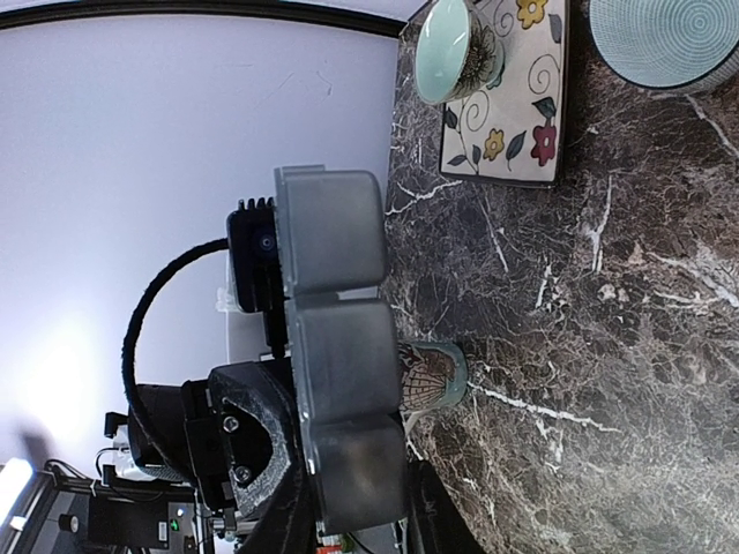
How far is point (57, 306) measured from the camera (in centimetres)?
61.8

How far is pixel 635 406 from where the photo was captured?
8.18 inches

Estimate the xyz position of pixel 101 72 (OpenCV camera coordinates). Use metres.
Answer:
(-0.479, -0.382, 0.560)

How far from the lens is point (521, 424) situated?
324mm

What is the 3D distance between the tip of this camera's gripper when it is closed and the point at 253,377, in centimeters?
6.1

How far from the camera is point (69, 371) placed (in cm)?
64.6

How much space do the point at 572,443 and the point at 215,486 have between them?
25.6 cm

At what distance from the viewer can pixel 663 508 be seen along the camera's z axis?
0.168 m

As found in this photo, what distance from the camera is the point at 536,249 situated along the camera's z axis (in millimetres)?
320

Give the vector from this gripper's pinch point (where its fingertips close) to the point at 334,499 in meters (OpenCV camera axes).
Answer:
(-0.006, -0.003, -0.016)

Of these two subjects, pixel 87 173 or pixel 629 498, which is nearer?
pixel 629 498

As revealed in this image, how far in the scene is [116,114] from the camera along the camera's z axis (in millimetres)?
586

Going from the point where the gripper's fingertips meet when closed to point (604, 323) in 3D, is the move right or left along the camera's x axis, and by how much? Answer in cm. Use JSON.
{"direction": "right", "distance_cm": 17.4}

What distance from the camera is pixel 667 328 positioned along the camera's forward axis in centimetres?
19.1

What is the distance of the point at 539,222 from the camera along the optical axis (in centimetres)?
31.6

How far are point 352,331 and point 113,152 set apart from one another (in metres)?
0.721

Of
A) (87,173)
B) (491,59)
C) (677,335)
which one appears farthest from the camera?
(87,173)

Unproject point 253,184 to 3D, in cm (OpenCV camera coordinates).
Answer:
(-18.8, -16.7, 67.9)

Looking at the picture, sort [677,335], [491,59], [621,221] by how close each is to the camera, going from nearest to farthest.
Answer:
[677,335]
[621,221]
[491,59]

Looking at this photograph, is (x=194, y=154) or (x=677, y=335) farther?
(x=194, y=154)

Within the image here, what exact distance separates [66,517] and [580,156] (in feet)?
13.483

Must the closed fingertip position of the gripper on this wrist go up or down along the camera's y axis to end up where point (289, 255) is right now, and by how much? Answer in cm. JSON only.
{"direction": "up", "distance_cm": 5.6}

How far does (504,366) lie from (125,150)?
0.689m

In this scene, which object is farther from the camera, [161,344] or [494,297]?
[161,344]

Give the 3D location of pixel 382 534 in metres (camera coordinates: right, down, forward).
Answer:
(0.045, 0.478, 0.628)

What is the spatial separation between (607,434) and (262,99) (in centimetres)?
70.2

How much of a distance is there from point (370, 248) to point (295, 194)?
0.020 metres
